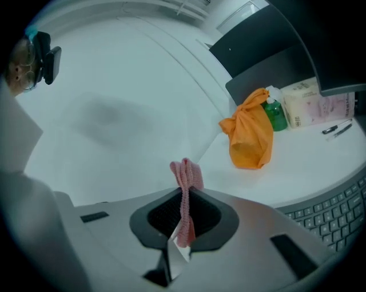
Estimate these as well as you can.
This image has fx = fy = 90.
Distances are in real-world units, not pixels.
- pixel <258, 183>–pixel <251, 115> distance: 206 mm
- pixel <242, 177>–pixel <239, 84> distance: 363 mm
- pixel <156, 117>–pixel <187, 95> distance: 283 mm
